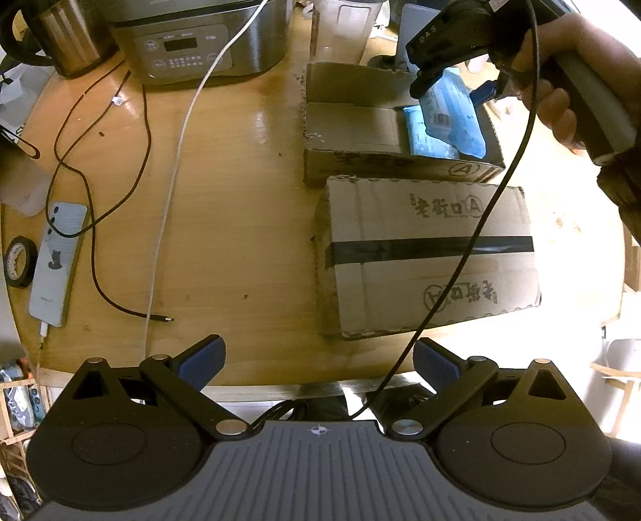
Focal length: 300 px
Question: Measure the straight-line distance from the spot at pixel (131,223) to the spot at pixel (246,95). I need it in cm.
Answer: I'd say 22.3cm.

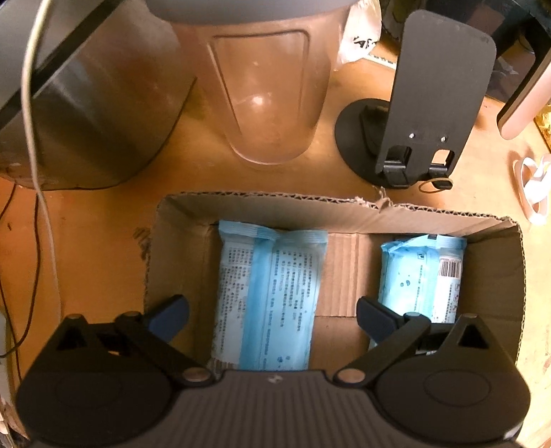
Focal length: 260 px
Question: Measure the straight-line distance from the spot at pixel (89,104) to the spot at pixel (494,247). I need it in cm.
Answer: I'd say 25.7cm.

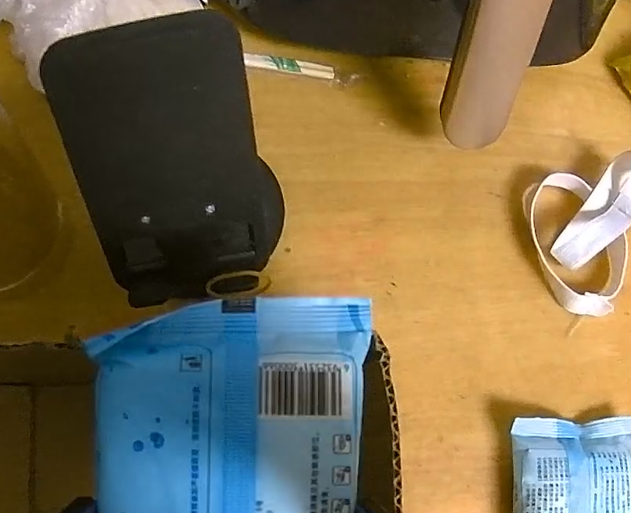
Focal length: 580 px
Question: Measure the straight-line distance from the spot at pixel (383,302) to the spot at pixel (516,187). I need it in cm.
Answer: I'd say 10.4cm.

